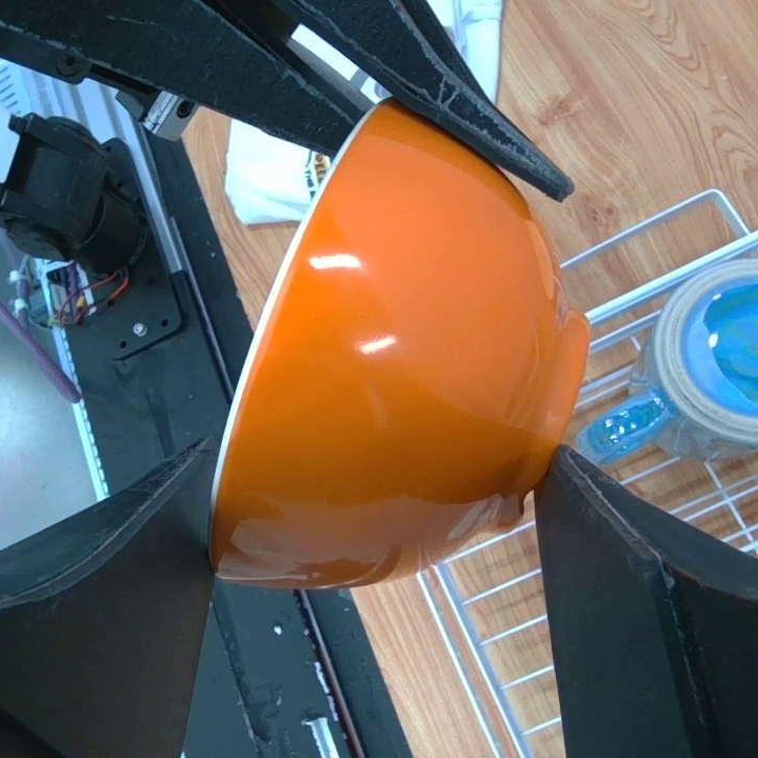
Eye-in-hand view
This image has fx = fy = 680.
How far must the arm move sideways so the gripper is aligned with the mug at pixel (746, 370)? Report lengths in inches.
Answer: 6.4in right
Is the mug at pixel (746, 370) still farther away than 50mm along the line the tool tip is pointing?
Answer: yes
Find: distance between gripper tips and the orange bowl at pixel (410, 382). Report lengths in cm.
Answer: approximately 4.0cm
